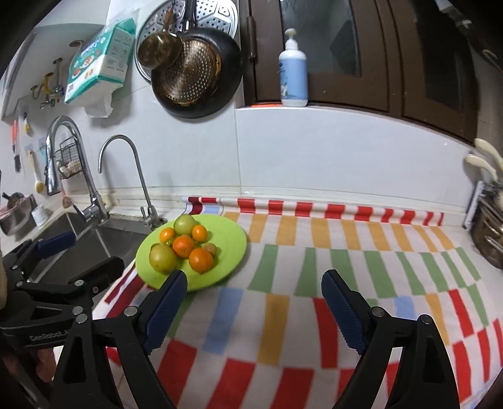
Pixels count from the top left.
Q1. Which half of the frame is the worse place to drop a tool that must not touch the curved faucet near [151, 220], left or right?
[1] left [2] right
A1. 1

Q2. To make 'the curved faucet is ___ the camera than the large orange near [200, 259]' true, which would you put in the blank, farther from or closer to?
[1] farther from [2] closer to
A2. 1

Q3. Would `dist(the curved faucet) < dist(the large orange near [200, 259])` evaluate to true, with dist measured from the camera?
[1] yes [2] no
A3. 2

